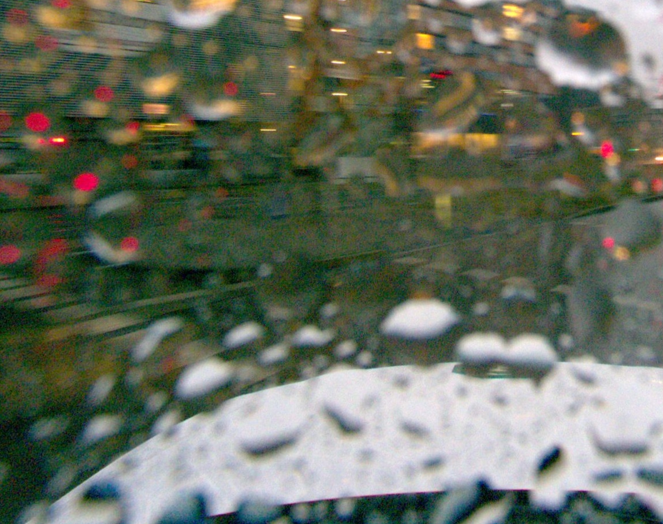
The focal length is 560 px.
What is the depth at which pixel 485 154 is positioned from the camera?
67.3 meters

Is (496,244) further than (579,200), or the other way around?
(579,200)

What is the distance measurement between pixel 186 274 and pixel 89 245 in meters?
2.73

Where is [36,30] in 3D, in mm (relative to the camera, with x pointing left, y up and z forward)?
(18670, 15265, 41460)

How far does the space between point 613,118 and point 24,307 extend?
254 feet

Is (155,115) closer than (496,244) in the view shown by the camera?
No

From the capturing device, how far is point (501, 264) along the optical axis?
24.5 feet

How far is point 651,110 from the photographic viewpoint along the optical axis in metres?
65.0

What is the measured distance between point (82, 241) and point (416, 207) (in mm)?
7607

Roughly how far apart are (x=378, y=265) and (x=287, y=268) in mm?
1342

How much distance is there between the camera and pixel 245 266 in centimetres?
861

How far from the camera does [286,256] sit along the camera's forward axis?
838 centimetres

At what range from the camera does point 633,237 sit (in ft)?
28.6

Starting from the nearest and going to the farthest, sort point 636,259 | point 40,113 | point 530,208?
point 636,259 → point 530,208 → point 40,113

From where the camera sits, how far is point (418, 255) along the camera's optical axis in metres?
8.48

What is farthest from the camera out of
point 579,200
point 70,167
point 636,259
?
point 70,167

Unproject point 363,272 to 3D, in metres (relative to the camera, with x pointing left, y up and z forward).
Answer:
(-0.51, -0.16, 8.27)

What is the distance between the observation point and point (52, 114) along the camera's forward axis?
42.9 metres

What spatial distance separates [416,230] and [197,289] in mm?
4465

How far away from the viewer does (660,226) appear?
9896mm

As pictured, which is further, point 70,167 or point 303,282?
point 70,167

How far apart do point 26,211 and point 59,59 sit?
2717 centimetres

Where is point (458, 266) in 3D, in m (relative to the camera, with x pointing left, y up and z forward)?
(-1.69, -0.09, 7.42)
